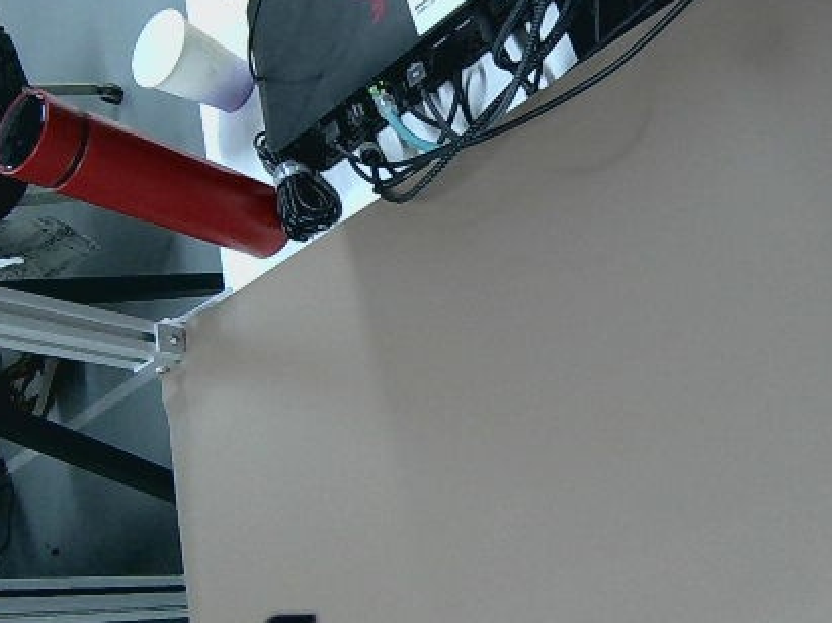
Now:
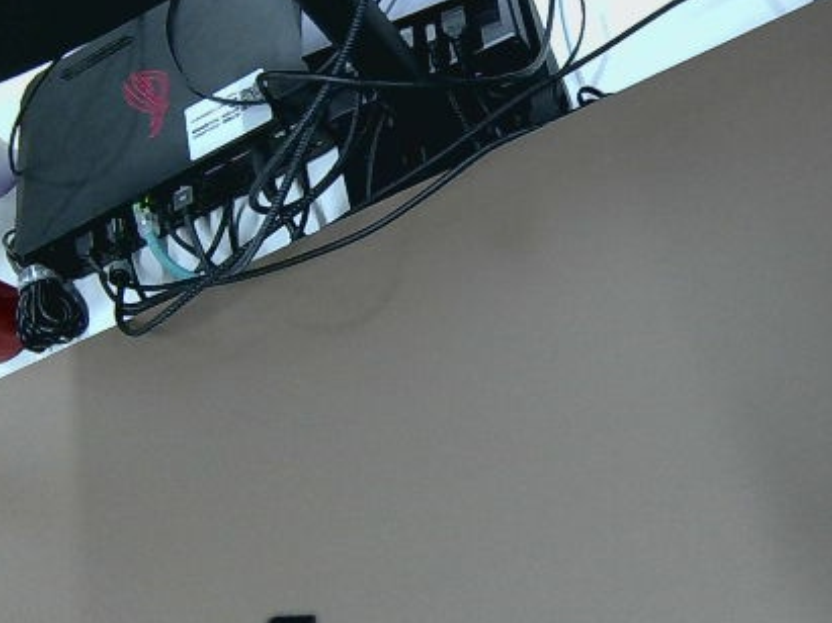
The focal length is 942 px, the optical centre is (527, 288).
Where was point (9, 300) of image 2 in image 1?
[268, 197]
